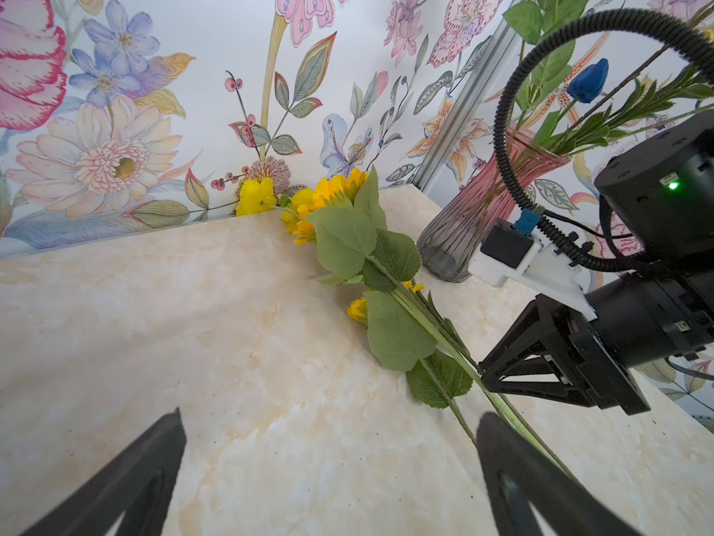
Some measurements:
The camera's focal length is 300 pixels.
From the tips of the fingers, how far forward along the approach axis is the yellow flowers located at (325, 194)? 26.4 centimeters.
